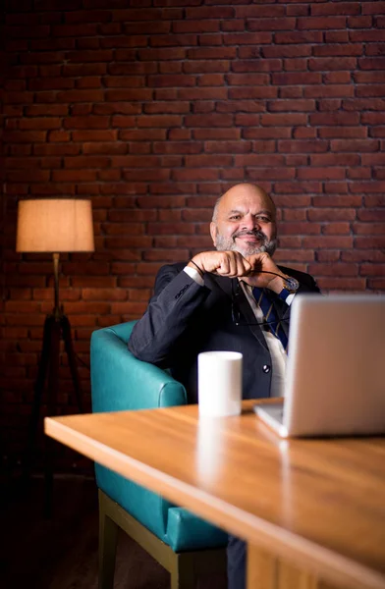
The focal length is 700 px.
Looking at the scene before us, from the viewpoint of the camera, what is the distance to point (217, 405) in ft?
4.47

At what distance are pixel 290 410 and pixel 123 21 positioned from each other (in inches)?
120

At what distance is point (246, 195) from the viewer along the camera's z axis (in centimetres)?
267

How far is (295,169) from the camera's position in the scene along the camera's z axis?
3.67 metres

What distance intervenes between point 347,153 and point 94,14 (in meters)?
1.52

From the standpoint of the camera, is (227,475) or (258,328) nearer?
(227,475)

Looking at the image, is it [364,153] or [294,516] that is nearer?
[294,516]

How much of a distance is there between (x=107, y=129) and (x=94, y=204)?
0.41m

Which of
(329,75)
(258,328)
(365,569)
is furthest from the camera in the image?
(329,75)

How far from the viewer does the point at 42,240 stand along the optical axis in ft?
10.5

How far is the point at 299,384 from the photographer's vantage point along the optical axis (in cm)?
113

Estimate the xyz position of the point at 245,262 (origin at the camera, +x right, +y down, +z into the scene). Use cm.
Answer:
(15, -9, 198)

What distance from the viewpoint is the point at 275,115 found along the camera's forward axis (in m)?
3.66

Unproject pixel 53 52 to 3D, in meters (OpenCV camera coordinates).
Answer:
(-0.74, -1.29, 3.72)

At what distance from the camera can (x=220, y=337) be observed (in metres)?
2.18

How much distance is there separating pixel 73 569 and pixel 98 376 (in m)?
0.84

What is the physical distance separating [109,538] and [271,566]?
1.28 m

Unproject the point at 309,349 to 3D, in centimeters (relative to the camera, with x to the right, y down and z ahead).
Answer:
(19, 9, 112)

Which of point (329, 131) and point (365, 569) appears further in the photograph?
point (329, 131)

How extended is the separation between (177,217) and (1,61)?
1.26 metres

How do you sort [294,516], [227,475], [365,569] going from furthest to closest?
[227,475] > [294,516] > [365,569]

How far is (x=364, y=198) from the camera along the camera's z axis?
3.66m

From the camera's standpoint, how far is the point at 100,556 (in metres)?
2.15
